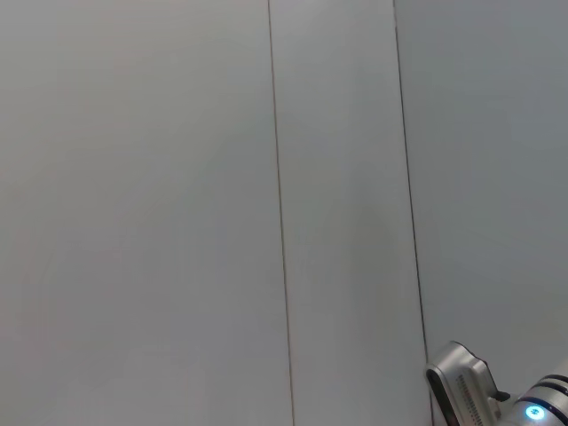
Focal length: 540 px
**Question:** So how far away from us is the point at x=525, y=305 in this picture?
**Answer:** About 88.2 cm

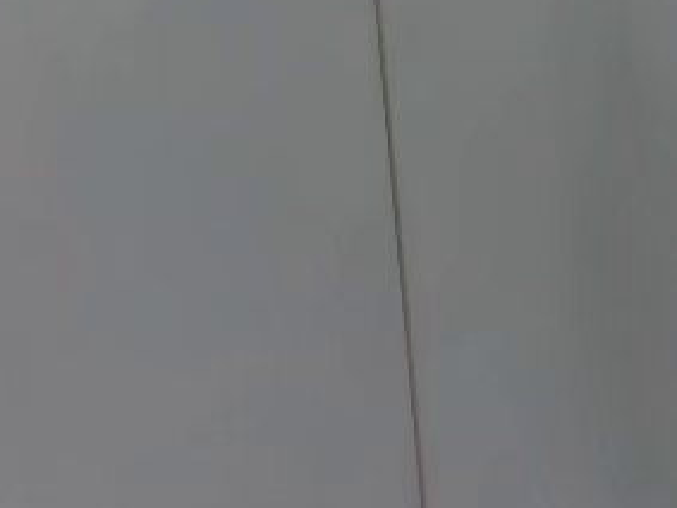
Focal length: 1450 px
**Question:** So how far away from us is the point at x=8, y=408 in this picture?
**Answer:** About 57.2 cm

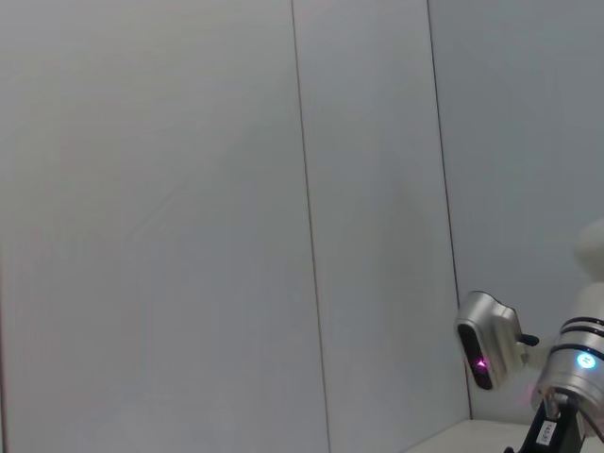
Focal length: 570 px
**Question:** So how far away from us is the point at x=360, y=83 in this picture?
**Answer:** About 84.3 cm

